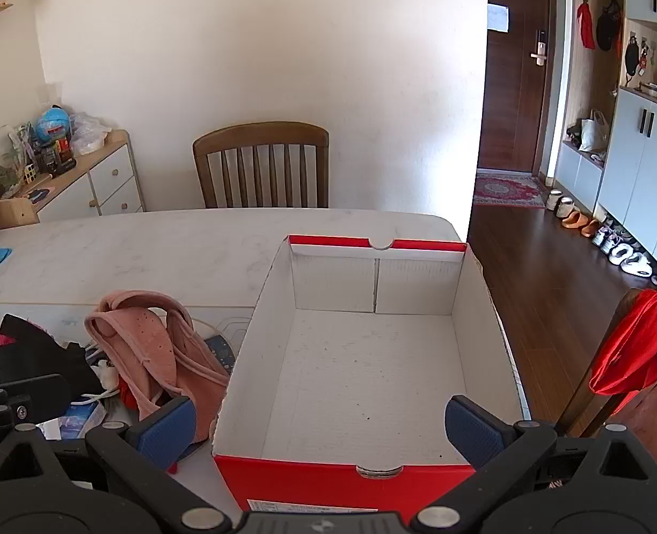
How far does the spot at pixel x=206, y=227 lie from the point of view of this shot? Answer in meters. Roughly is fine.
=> 0.74
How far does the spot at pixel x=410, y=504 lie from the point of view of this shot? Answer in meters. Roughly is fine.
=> 0.25
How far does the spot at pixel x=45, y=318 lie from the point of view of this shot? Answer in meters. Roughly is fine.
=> 0.53
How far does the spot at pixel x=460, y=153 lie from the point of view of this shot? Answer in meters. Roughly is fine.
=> 1.40
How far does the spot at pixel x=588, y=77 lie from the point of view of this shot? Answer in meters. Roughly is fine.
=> 2.34
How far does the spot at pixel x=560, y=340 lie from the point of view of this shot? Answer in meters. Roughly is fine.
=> 1.49
